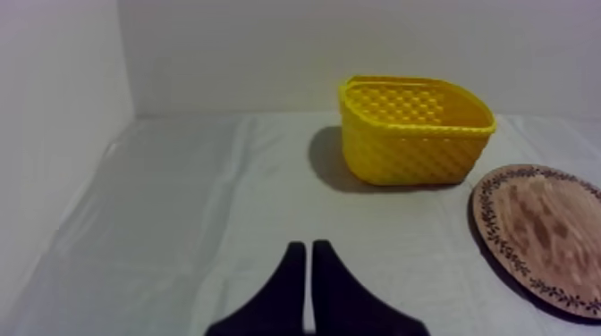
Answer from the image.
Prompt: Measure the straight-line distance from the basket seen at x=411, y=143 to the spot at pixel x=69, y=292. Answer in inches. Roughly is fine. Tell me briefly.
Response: About 18 inches.

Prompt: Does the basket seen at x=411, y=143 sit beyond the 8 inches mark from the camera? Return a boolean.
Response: true

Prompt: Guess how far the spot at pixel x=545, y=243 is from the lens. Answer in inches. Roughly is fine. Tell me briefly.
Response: The depth is 14 inches.

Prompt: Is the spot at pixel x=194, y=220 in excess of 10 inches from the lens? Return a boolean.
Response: true

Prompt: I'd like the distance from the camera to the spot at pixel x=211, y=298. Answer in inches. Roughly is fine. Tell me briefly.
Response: About 13 inches.

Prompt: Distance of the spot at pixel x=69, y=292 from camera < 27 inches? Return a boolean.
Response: true

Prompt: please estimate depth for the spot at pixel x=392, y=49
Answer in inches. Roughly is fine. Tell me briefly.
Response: It's 25 inches away.

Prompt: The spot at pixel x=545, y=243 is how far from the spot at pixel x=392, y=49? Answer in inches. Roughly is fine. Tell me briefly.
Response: 18 inches or so.

